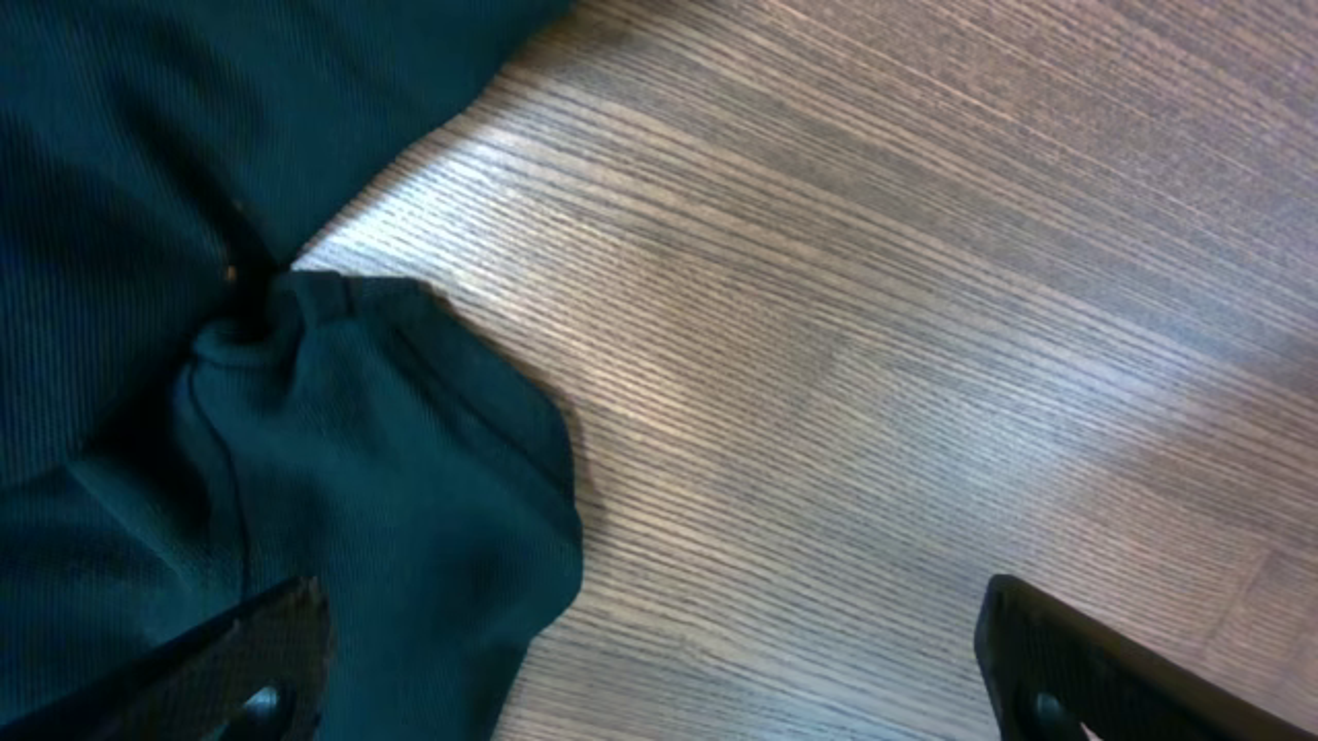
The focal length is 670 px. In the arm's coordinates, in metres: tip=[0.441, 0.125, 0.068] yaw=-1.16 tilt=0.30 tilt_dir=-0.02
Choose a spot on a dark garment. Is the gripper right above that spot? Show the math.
Dark garment: pixel (303, 435)
Where the gripper would land: (619, 448)
Offset right in the picture ≈ -0.068 m
Offset up in the picture ≈ 0.012 m
Picture right, in the arm's axes = (cos(yaw), sin(yaw)) = (cos(-1.16), sin(-1.16)) = (0.399, -0.917)
Picture up, in the arm's axes = (-sin(yaw), cos(yaw)) = (0.917, 0.399)
Move = offset right × picture right + offset up × picture up = -0.068 × (0.399, -0.917) + 0.012 × (0.917, 0.399) = (-0.016, 0.067) m
Goal = tip + move = (0.441, 0.125) + (-0.016, 0.067) = (0.425, 0.192) m
Length of the move = √((-0.016)² + 0.067²) = 0.069 m
Lined up (within 0.02 m)? 0.069 ≥ 0.02, so no
